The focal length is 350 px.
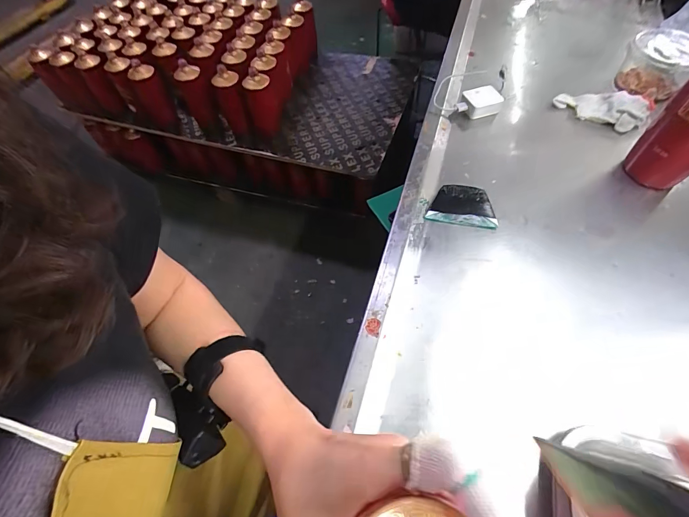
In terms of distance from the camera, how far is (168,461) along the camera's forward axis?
0.739 ft

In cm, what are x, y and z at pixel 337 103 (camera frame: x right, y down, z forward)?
(-2.3, -51.4, 115.7)

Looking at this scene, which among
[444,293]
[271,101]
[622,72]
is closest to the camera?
[444,293]

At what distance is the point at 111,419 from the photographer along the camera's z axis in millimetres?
195

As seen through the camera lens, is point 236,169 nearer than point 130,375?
No

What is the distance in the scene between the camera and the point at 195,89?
1040 mm

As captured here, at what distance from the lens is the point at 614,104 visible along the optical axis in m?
0.567

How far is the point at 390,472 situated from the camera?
0.589 ft

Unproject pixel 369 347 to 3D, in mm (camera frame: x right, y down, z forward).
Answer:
(26, 95, 371)

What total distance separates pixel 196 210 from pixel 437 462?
143.6cm

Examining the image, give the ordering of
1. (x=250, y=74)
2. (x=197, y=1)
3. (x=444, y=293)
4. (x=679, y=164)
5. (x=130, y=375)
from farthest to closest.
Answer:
1. (x=197, y=1)
2. (x=250, y=74)
3. (x=679, y=164)
4. (x=444, y=293)
5. (x=130, y=375)

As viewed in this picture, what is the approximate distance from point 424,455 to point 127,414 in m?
0.167

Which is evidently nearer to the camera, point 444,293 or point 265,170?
point 444,293

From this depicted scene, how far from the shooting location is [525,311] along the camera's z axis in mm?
402

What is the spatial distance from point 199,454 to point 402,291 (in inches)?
10.01

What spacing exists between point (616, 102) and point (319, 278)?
0.874 metres

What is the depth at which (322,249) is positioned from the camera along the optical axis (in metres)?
1.375

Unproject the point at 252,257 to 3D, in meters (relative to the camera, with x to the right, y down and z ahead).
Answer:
(-0.340, -0.004, 1.281)

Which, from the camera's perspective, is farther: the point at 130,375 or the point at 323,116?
the point at 323,116

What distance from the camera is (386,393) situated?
0.349m

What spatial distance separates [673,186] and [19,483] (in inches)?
28.92

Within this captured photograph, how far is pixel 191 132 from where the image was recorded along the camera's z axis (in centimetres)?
112.4

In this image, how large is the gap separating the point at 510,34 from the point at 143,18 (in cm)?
112.9
